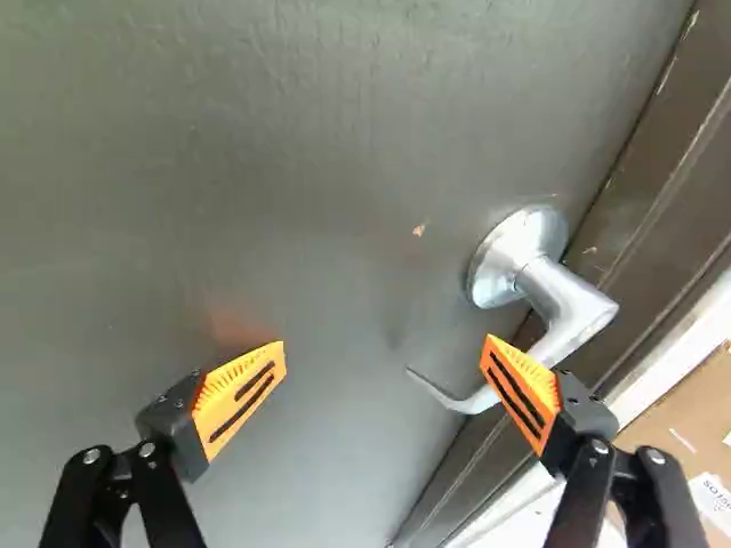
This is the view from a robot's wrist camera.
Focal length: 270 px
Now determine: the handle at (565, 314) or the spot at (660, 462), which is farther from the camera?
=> the handle at (565, 314)
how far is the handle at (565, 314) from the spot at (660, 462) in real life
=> 7.7 cm
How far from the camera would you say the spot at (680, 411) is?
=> 69.7 cm
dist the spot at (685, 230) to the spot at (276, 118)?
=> 24.1 cm
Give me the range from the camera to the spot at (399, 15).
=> 9.5 cm
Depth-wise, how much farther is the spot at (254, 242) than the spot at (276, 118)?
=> 2.3 cm
